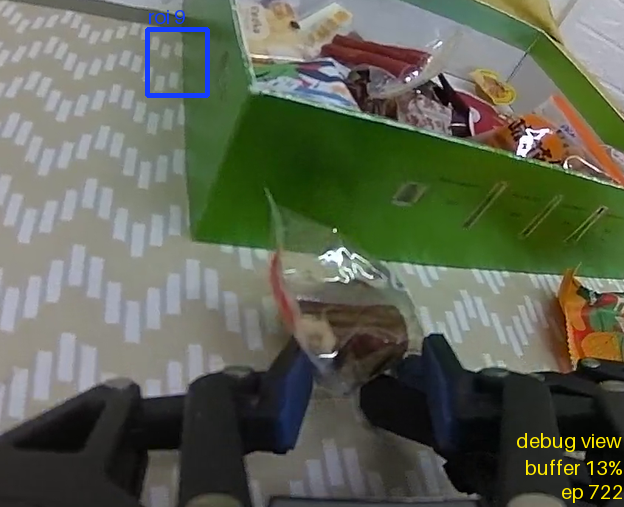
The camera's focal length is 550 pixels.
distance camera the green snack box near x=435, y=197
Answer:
20.9 centimeters
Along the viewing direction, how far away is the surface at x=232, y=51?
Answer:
17.8 centimeters
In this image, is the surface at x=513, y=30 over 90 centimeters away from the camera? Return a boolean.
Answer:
false
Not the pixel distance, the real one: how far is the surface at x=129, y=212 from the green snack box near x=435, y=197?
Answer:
11.7 centimeters
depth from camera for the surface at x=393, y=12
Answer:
36.0 centimeters
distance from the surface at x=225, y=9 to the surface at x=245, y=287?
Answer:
10.6 centimeters
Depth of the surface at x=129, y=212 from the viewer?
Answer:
19.9 centimeters
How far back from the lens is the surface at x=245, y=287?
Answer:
19.8 centimeters
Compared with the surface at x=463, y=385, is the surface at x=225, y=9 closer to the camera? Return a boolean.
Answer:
false
